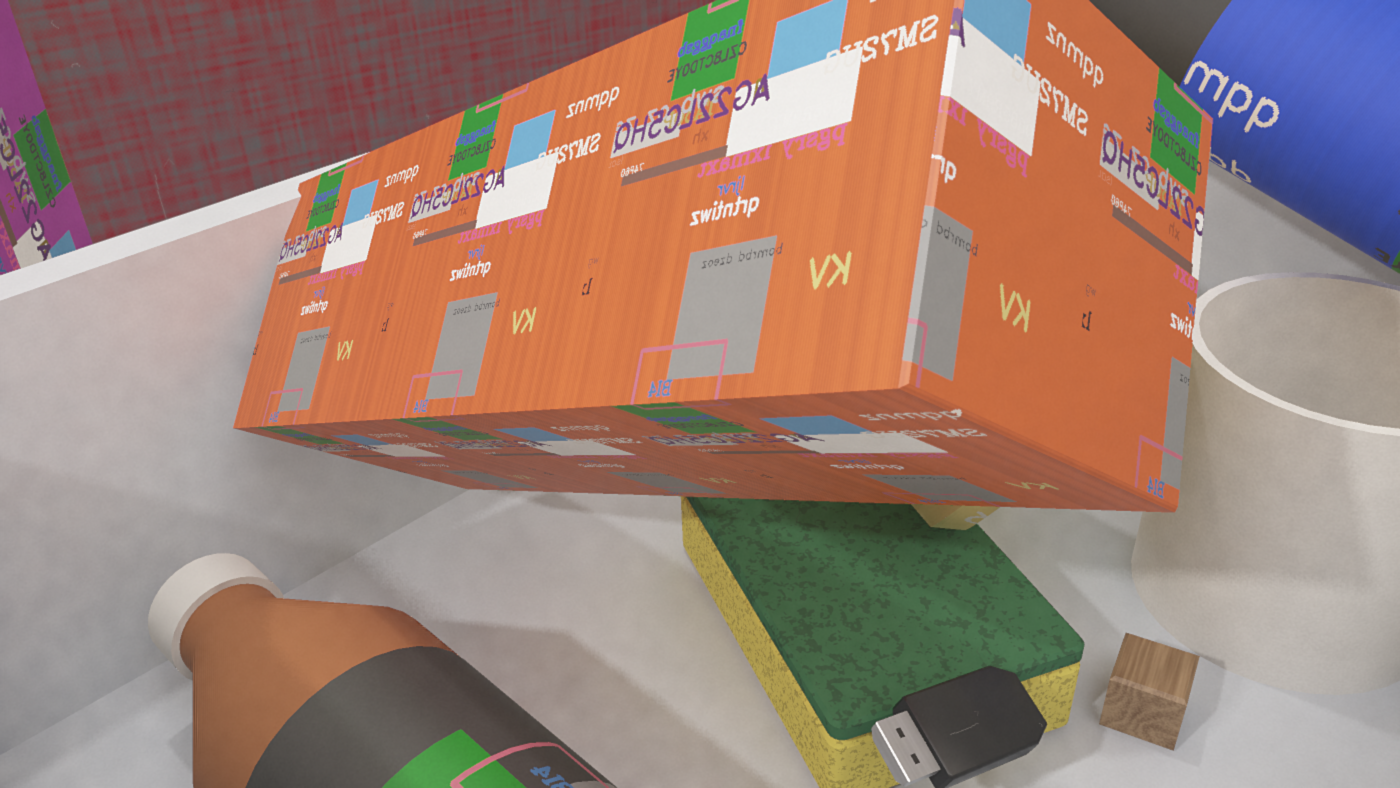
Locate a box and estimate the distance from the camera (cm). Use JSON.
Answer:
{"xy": [768, 269], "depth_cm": 15.8}

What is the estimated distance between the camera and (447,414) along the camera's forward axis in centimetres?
21.3

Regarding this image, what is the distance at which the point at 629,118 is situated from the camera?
0.195 m

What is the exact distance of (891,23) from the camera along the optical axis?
154mm

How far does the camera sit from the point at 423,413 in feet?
0.722

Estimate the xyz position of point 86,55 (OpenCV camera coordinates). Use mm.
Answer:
(-369, -204, 699)

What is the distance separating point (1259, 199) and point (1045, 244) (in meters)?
0.266

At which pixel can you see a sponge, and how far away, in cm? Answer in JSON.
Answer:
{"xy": [870, 617], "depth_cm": 29.1}

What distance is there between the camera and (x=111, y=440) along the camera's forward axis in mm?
290

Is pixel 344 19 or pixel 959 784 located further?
pixel 344 19

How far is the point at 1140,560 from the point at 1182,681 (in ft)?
0.182

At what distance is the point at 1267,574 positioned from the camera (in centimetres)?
29.2

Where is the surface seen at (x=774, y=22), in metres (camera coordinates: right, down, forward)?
(0.011, -0.055, 0.173)

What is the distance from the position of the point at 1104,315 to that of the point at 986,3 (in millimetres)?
47

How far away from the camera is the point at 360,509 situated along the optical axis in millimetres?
357

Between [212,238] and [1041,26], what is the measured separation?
0.702 ft

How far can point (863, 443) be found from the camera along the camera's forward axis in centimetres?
17.0

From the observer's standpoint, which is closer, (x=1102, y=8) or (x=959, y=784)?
(x=959, y=784)

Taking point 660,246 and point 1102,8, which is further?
point 1102,8
